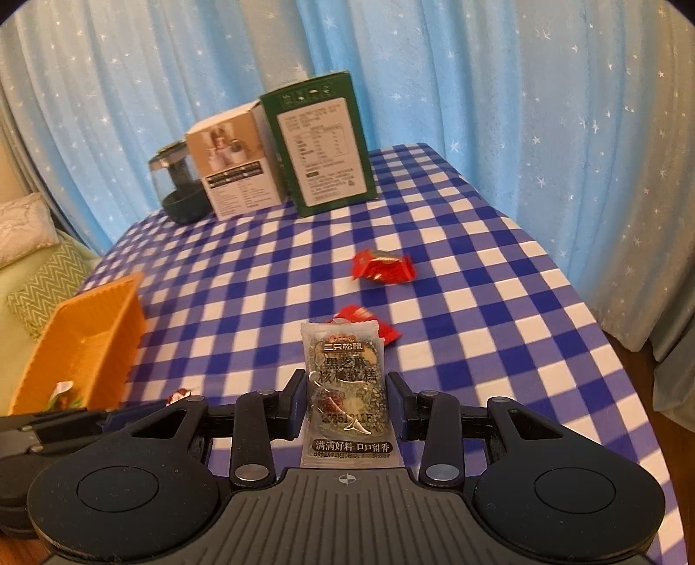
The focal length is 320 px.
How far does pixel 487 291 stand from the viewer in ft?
1.008

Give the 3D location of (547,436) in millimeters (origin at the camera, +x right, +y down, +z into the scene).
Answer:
(52, 35, 67)

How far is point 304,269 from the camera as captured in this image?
394 millimetres

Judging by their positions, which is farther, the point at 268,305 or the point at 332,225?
the point at 332,225

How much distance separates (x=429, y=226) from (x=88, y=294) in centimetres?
50.0

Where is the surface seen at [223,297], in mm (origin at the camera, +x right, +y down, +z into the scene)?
(-155, -5, 394)

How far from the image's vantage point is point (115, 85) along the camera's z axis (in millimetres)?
649

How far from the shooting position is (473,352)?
0.262 m

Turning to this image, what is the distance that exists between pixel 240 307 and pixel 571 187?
2.603 feet

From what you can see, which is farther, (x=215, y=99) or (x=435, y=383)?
(x=215, y=99)

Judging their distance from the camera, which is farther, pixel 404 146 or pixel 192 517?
pixel 404 146

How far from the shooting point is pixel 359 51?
21.22 inches

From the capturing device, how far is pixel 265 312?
1.176ft

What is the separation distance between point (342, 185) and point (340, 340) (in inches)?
14.57

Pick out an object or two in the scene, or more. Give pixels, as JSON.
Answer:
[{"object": "cushion", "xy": [39, 278]}, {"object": "clear sesame-cake packet", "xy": [345, 391]}]

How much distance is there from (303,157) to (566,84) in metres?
0.611

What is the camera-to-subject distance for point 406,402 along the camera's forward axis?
98mm

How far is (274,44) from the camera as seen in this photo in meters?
0.513
